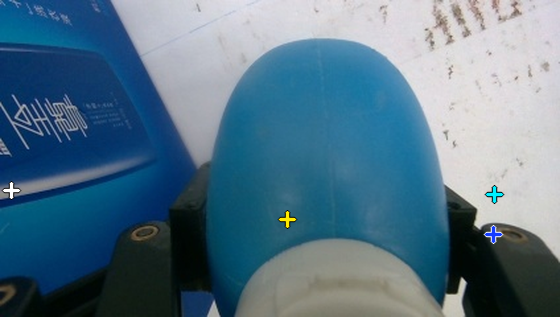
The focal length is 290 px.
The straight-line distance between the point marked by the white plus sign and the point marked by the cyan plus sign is 28.3 cm.
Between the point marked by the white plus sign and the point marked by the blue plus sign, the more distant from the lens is the point marked by the white plus sign.
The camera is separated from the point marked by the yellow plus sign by 6.4 cm.
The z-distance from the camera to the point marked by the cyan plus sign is 22.0 cm.
